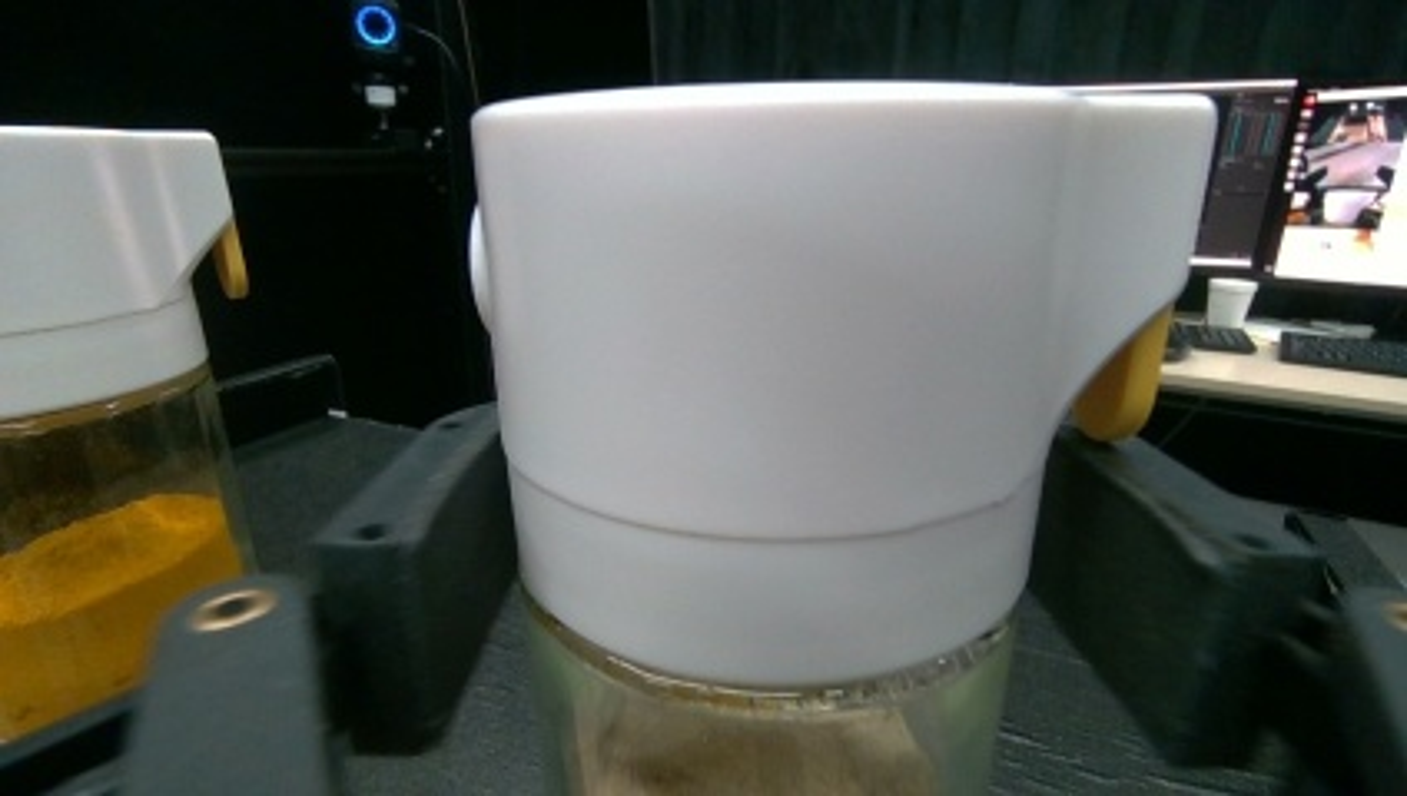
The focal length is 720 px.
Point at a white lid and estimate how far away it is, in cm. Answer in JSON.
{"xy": [114, 197], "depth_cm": 12.5}
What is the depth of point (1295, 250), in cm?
171.5
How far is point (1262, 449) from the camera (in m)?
1.45
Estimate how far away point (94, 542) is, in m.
0.13
